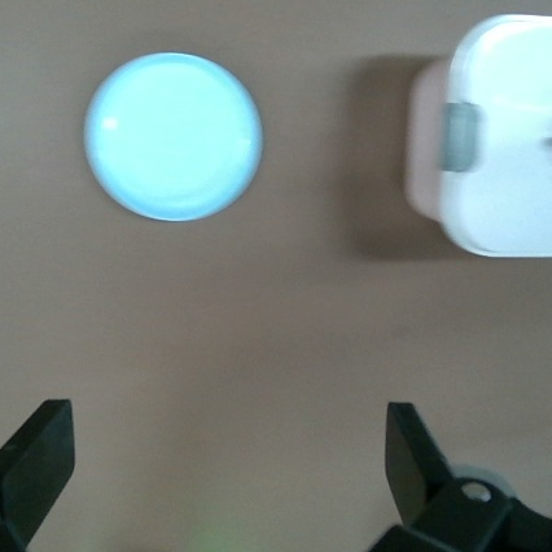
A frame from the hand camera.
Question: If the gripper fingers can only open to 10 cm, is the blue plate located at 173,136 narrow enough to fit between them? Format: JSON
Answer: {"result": false}

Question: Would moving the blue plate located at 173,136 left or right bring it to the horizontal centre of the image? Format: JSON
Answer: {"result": "right"}

